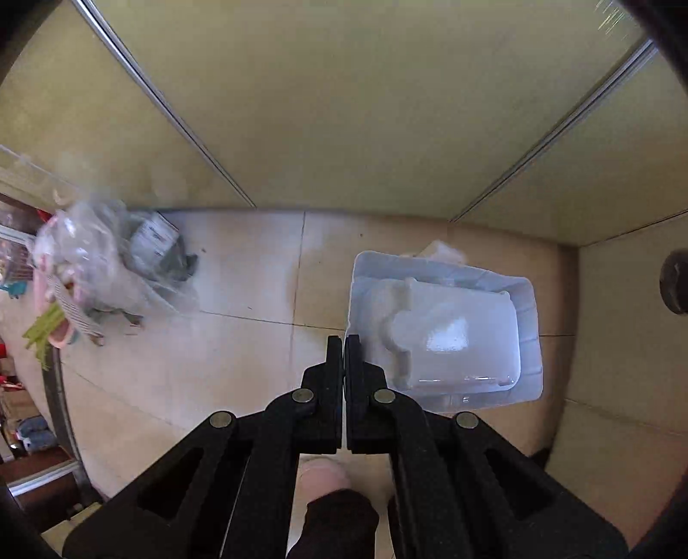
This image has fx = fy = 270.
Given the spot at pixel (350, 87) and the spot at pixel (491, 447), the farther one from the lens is the spot at pixel (350, 87).
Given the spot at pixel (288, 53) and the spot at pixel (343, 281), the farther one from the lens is the spot at pixel (343, 281).
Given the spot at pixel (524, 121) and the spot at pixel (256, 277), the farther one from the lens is the spot at pixel (256, 277).
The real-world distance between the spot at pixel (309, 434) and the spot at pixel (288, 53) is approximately 8.4 inches.
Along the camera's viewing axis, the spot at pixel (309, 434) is 2.6 inches out.
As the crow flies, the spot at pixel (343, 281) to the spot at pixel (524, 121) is 14.2 inches.
